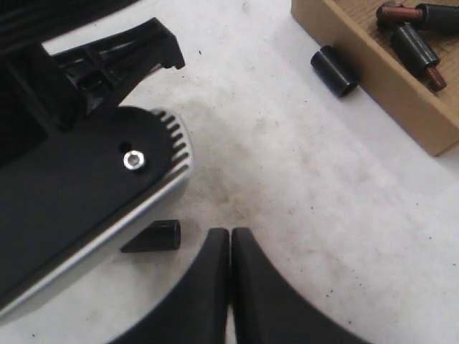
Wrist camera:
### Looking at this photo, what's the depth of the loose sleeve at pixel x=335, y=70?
Close to 24.1 centimetres.

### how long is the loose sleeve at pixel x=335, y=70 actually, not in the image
I'd say 3.7 centimetres.

